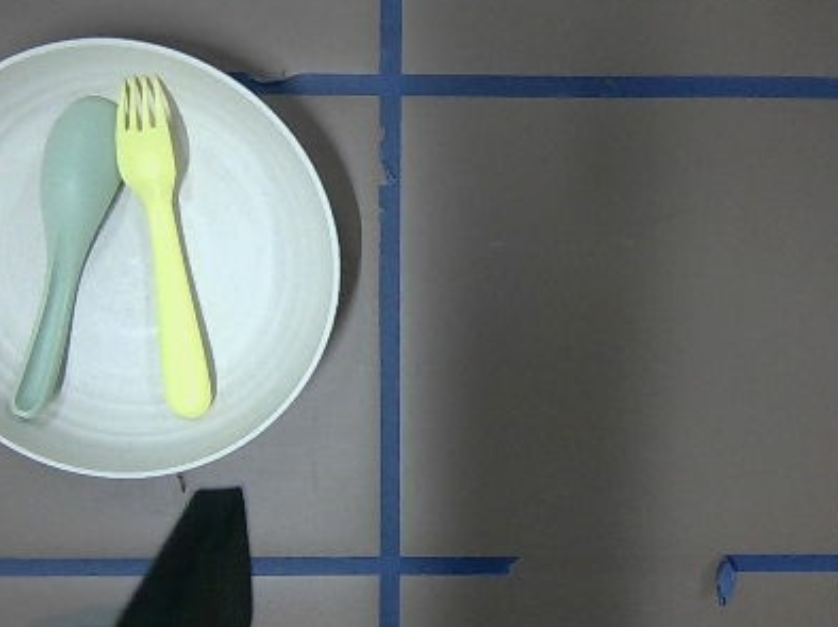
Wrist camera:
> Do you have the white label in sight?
nope
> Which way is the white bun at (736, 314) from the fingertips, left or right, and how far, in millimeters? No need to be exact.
not in the image
